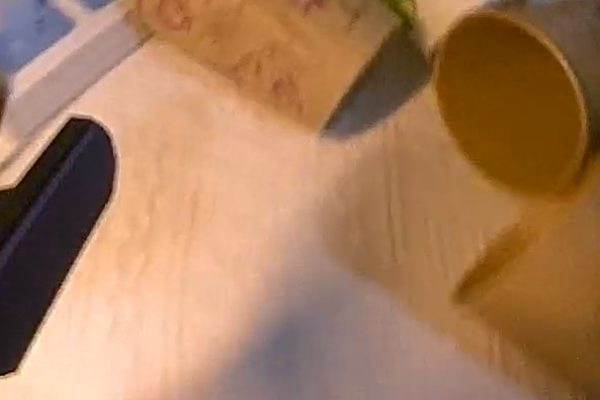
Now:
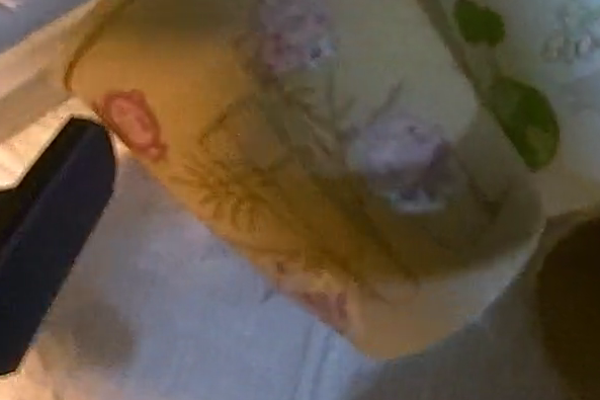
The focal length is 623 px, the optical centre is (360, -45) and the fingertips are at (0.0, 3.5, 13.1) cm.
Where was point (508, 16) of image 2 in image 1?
out of view
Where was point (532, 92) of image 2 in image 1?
out of view
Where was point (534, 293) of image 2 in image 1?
[436, 103]
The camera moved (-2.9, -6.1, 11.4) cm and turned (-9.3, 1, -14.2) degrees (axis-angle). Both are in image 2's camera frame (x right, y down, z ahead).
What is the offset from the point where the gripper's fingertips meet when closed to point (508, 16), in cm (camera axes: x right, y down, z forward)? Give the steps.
In image 1: out of view, so can't triangulate
Estimated depth ≈ 14.6 cm
Right of the camera = (x - centre x) × depth / focal length = (508 - 360) × 14.6 / 623 = 3.5 cm
Down from the camera = (y - centre y) × depth / focal length = (16 - (-45)) × 14.6 / 623 = 1.4 cm
Offset = (right, down, depth) - fingertips = (3.5, 1.4, 14.6) - (0.0, 3.5, 13.1) = (3.5, -2.1, 1.5) cm
Between the fingers? no
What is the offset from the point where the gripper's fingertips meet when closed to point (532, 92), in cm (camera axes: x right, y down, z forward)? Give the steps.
In image 1: out of view, so can't triangulate
Estimated depth ≈ 14.3 cm
Right of the camera ≈ 4.1 cm
Down from the camera ≈ 3.3 cm
Offset = (right, down, depth) - fingertips = (4.1, 3.3, 14.3) - (0.0, 3.5, 13.1) = (4.1, -0.2, 1.2) cm
Between the fingers? maybe
